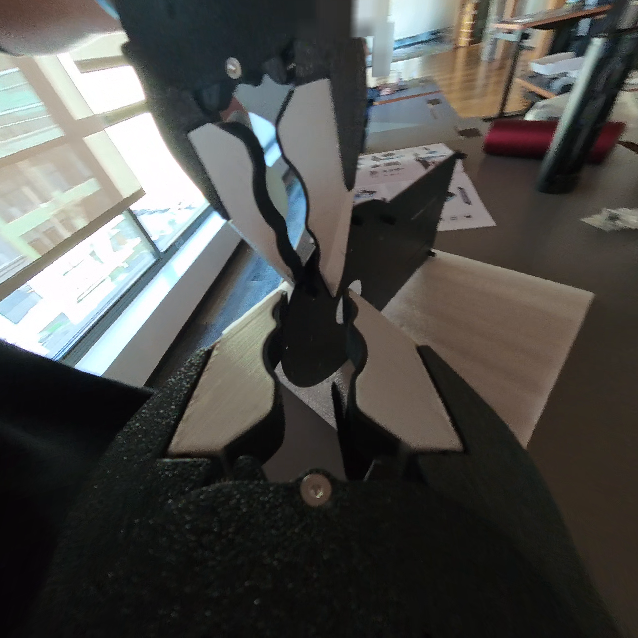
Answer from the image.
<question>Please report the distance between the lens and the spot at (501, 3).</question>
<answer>4.715 meters</answer>
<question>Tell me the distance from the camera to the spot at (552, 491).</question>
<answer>0.181 meters</answer>
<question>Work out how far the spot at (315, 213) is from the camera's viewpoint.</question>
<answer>0.131 meters</answer>
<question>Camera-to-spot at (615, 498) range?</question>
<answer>0.173 meters</answer>
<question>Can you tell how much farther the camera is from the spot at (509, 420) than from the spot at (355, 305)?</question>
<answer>0.097 meters</answer>
